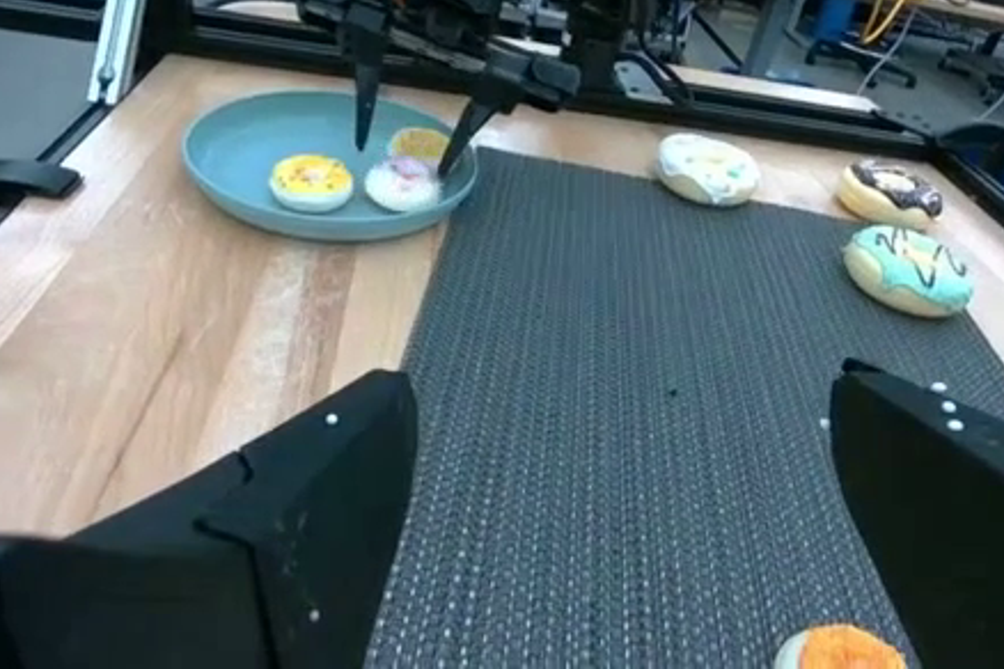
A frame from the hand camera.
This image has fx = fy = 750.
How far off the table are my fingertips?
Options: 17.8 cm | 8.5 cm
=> 17.8 cm
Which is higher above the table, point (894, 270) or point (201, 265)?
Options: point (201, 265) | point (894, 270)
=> point (894, 270)
